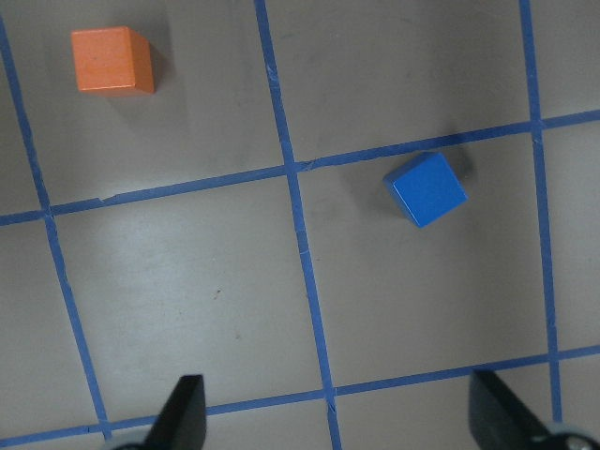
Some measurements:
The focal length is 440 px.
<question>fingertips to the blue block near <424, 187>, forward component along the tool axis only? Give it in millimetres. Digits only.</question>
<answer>224</answer>
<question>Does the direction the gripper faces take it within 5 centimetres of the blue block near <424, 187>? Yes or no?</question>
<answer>no</answer>
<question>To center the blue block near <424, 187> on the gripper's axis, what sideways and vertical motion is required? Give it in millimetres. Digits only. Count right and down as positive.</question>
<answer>93, -66</answer>
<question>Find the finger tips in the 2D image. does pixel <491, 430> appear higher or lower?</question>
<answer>lower</answer>
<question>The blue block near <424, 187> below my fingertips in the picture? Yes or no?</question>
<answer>no</answer>
